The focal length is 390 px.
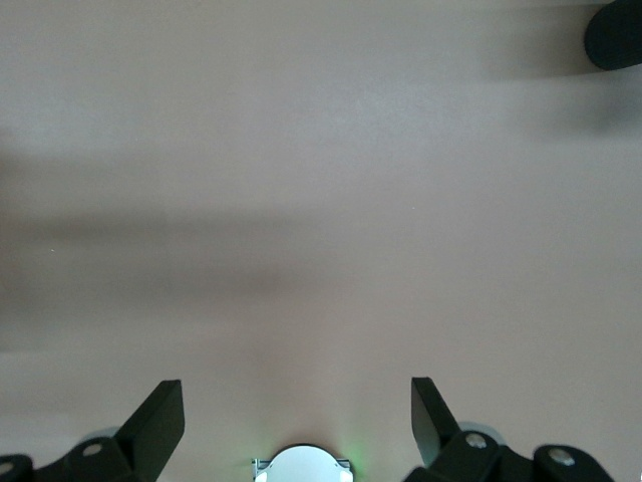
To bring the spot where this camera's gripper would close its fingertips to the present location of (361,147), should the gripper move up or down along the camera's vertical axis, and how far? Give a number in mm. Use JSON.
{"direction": "up", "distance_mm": 213}

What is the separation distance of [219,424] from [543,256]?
67.0 cm

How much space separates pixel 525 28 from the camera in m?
0.586

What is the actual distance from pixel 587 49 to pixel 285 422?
2.662 feet

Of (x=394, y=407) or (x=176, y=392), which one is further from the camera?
(x=394, y=407)

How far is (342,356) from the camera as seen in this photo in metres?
0.710

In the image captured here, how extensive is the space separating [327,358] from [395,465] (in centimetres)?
27.2

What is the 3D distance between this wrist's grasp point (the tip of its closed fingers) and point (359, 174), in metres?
0.507

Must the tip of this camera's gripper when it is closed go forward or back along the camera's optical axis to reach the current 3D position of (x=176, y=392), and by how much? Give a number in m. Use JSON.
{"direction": "back", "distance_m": 0.018}

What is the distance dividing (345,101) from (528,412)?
2.182 ft

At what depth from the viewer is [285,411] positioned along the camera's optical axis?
736mm

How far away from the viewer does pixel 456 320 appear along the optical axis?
0.694 meters

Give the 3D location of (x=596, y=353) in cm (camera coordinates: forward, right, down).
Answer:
(71.0, 50.4, 20.6)

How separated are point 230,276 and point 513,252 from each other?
491mm

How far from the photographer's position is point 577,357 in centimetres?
71.2

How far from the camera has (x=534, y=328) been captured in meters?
0.698

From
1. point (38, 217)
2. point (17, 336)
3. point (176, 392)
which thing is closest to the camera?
point (176, 392)

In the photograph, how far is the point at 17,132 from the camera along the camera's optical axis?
0.618 meters

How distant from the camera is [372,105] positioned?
0.611 metres

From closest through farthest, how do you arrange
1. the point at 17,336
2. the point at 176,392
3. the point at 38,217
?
the point at 176,392, the point at 38,217, the point at 17,336

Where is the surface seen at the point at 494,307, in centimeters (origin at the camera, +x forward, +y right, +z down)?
(68.9, 30.4, 11.6)

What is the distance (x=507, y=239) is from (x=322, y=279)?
32.3cm

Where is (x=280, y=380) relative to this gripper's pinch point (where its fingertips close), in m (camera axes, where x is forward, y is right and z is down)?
(0.557, -0.070, 0.196)

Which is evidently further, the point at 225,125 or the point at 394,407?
the point at 394,407

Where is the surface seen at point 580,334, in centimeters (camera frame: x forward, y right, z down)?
(70.1, 46.8, 16.8)

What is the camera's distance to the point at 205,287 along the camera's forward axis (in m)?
0.679

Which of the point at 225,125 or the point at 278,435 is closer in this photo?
the point at 225,125
